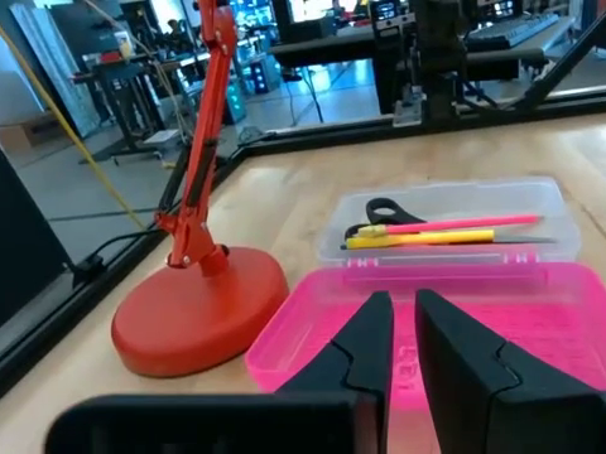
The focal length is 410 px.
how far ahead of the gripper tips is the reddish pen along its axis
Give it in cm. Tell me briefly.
I'd say 25.0 cm.
